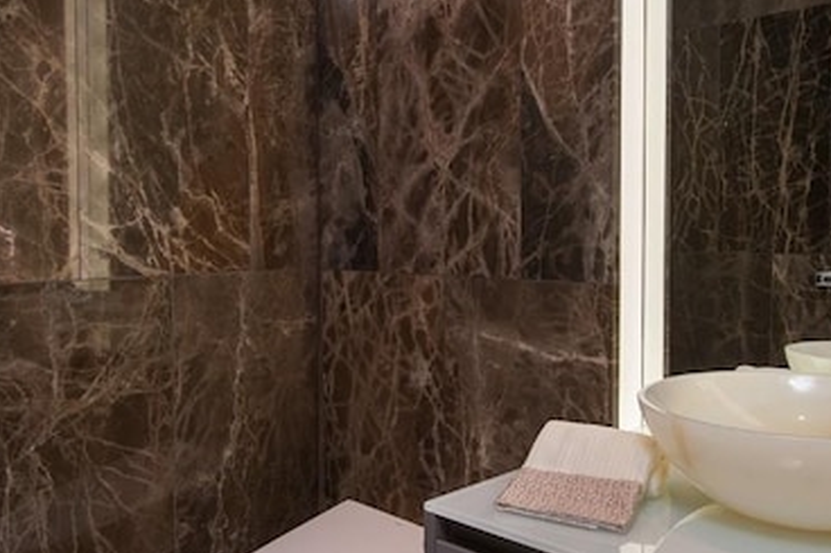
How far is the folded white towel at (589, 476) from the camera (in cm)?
99.1
